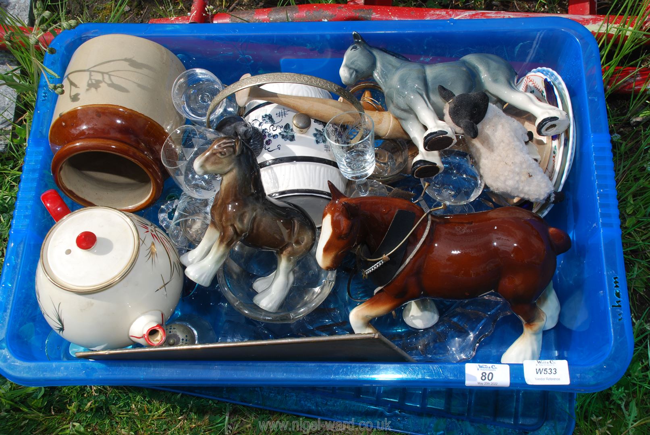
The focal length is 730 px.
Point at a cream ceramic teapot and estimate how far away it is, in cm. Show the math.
Location: (106, 276)
Opposite edges: (41, 196), (164, 339)
Span in the image = √((164 - 41)² + (339 - 196)²) = 189 px
Actual span ≈ 17.1 cm
Distance = focal length · actual span / span in the image = 730 · 17.1 / 189 = 66.0 cm
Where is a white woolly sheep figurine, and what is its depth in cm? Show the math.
Location: (497, 147)
Opposite edges: (441, 85), (542, 200)
Span in the image = √((542 - 441)² + (200 - 85)²) = 153 px
Actual span ≈ 14.6 cm
Distance = focal length · actual span / span in the image = 730 · 14.6 / 153 = 69.7 cm
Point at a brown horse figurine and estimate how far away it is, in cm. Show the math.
Location: (454, 262)
Opposite edges: (322, 230), (552, 283)
Span in the image = √((552 - 322)² + (283 - 230)²) = 236 px
Actual span ≈ 21.4 cm
Distance = focal length · actual span / span in the image = 730 · 21.4 / 236 = 66.2 cm
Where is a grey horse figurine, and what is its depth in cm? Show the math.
Location: (426, 100)
Opposite edges: (339, 73), (567, 119)
Span in the image = √((567 - 339)² + (119 - 73)²) = 233 px
Actual span ≈ 23.6 cm
Distance = focal length · actual span / span in the image = 730 · 23.6 / 233 = 73.9 cm
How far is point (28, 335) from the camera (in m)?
0.754
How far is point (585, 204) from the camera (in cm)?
75.4
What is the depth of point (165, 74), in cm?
77.7
